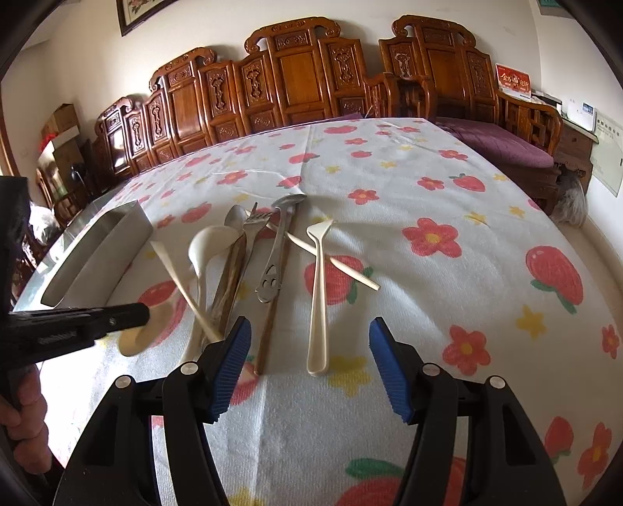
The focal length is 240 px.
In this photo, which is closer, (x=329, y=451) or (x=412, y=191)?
(x=329, y=451)

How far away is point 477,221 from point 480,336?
0.133 metres

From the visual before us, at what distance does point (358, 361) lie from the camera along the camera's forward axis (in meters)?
0.133

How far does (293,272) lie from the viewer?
0.642 feet

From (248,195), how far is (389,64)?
120.9 centimetres

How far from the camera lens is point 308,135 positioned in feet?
1.634

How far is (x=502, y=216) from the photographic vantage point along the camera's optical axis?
0.654 feet

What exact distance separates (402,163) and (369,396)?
1.033ft

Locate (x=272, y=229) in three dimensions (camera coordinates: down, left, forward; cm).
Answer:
(-3.3, 3.7, 23.3)

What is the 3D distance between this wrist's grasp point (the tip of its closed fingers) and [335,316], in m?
0.034

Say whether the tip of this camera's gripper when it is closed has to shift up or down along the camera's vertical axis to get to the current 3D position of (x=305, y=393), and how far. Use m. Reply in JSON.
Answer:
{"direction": "down", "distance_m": 0.039}

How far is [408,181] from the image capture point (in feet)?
0.899

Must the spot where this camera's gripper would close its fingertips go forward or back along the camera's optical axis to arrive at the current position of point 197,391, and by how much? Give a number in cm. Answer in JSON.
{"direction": "back", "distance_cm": 6.4}

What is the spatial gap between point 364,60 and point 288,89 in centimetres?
44.1

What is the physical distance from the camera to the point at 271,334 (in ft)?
0.514

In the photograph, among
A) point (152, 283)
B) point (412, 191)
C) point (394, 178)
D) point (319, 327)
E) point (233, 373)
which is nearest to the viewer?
point (233, 373)

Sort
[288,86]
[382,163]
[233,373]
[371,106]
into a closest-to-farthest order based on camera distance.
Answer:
[233,373]
[382,163]
[371,106]
[288,86]

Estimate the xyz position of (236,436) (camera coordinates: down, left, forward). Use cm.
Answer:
(10.1, 4.3, 10.8)

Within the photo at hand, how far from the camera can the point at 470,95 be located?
0.856 m

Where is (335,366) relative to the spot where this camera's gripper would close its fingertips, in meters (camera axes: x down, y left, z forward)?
(0.025, -0.014, 0.005)

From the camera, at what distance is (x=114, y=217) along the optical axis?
0.305 metres

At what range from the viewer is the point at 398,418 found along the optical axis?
10.3 centimetres

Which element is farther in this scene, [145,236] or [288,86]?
[288,86]

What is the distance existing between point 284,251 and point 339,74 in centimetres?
122.0

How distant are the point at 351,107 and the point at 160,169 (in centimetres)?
95.5

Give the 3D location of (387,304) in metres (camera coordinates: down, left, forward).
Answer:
(0.029, -0.053, 0.158)

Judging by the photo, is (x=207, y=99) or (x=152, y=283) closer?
(x=152, y=283)
